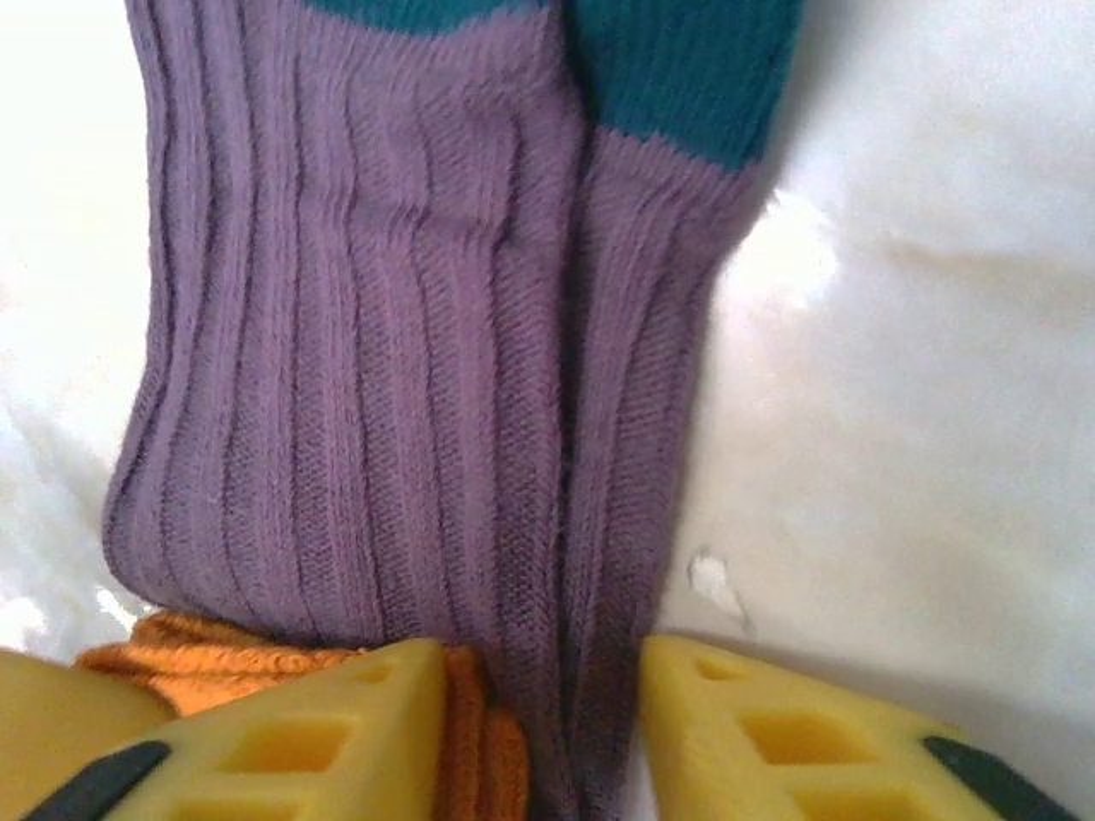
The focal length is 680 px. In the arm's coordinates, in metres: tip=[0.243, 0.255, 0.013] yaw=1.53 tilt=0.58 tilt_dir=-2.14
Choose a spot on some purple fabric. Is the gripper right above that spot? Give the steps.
Purple fabric: pixel (659, 209)
Spot straight below the gripper: (552, 672)
Gap right in the picture: about 0.012 m
Gap up in the picture: about 0.062 m
Picture right, in the arm's axes = (cos(yaw), sin(yaw)) = (cos(1.53), sin(1.53)) = (0.041, 0.999)
Picture up, in the arm's axes = (-sin(yaw), cos(yaw)) = (-0.999, 0.041)
Move = gap right * picture right + gap up * picture up = 0.012 * (0.041, 0.999) + 0.062 * (-0.999, 0.041) = (-0.061, 0.015) m
Target = tip + move = (0.243, 0.255) + (-0.061, 0.015) = (0.182, 0.270) m
Distance to move = sqrt((-0.061)^2 + 0.015^2) = 0.063 m
Lined up (within 0.02 m)? 0.063 >= 0.02, so no
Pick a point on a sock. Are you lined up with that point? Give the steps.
Sock: pixel (336, 478)
Spot straight below the gripper: (552, 672)
Gap right in the picture: about -0.036 m
Gap up in the picture: about 0.025 m
Picture right, in the arm's axes = (cos(yaw), sin(yaw)) = (cos(1.53), sin(1.53)) = (0.041, 0.999)
Picture up, in the arm's axes = (-sin(yaw), cos(yaw)) = (-0.999, 0.041)
Move = gap right * picture right + gap up * picture up = -0.036 * (0.041, 0.999) + 0.025 * (-0.999, 0.041) = (-0.026, -0.035) m
Target = tip + move = (0.243, 0.255) + (-0.026, -0.035) = (0.217, 0.220) m
Distance to move = sqrt((-0.026)^2 + (-0.035)^2) = 0.044 m
Lined up (within 0.02 m)? 0.044 >= 0.02, so no
